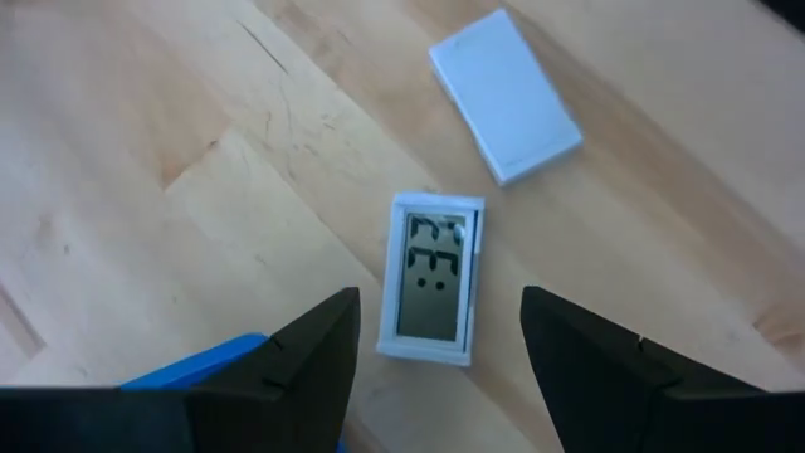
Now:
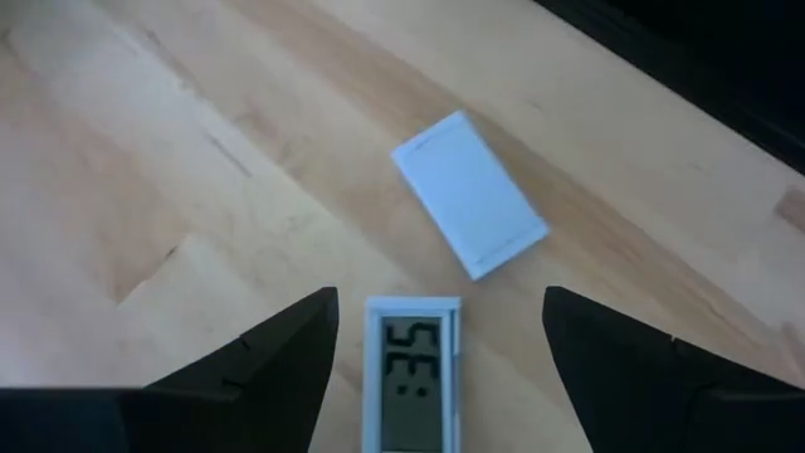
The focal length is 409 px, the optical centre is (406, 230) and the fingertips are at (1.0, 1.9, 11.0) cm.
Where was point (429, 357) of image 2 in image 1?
[450, 255]
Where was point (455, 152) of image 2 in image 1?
[495, 52]
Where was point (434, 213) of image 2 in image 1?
[467, 115]
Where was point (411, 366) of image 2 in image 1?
[432, 261]
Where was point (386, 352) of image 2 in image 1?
[409, 247]
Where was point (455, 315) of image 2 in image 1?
[479, 215]
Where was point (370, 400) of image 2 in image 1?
[390, 290]
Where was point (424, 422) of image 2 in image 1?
[440, 312]
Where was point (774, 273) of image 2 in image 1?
out of view
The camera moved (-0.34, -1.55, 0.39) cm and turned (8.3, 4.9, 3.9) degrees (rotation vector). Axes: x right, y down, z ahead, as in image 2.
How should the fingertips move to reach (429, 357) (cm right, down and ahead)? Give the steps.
Same point in image 1: (450, 255)
Lens distortion: small
Corrected for the turn = (450, 255) rotated by (-8.3, -4.9, -3.9) degrees = (419, 313)
Parallax in y = 313 - 357 = -44 px
Pixels from centre = 313 - 230 = 83 px
Depth = (focal length · move down - pixels from centre · move ahead) / parallax = (409 · (-1.55) - 83 · 0.39) / (-44) = (-633.95 - 32.37) / (-44) = -666.32 / (-44) = 15.1 cm
Right of the camera = (x - centre x) · depth / focal length = (429 - 406) · 15.1 / 409 = 0.8 cm
Down from the camera = (y - centre y) · depth / focal length = (357 - 230) · 15.1 / 409 = 4.7 cm
Offset = (right, down, depth) - fingertips = (0.8, 4.7, 15.1) - (1.0, 1.9, 11.0) = (-0.2, 2.8, 4.1) cm
Would the fingertips close on that exact spot? no
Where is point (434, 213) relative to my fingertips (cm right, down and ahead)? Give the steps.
Same point in image 1: (467, 115)
Lens distortion: small
Corrected for the turn = (467, 115) rotated by (-8.3, -4.9, -3.9) degrees = (425, 175)
Parallax in y = 175 - 213 = -38 px
Pixels from centre = 175 - 230 = -55 px
Depth = (focal length · move down - pixels from centre · move ahead) / parallax = (409 · (-1.55) - (-55) · 0.39) / (-38) = (-633.95 - (-21.45)) / (-38) = -612.5 / (-38) = 16.1 cm
Right of the camera = (x - centre x) · depth / focal length = (434 - 406) · 16.1 / 409 = 1.1 cm
Down from the camera = (y - centre y) · depth / focal length = (213 - 230) · 16.1 / 409 = -0.7 cm
Offset = (right, down, depth) - fingertips = (1.1, -0.7, 16.1) - (1.0, 1.9, 11.0) = (0.1, -2.6, 5.1) cm
Would the fingertips close on that exact spot? no
